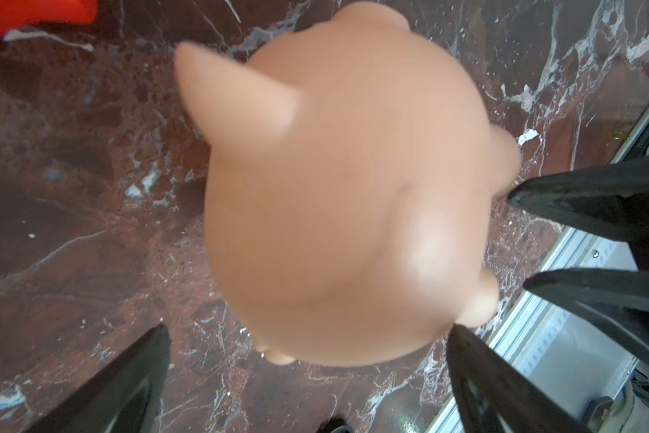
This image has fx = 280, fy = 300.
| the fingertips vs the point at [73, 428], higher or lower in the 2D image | higher |
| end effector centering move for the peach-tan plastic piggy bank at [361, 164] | 1.3 cm to the right; 6.2 cm up |
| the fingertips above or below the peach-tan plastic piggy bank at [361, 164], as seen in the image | below |
